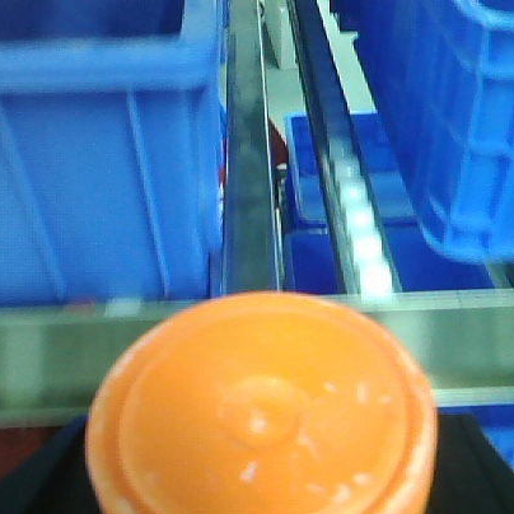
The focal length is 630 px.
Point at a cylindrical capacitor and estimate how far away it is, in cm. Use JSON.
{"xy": [262, 439], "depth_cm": 8.2}
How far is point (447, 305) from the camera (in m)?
0.39
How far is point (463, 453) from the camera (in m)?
0.10
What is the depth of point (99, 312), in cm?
39.5
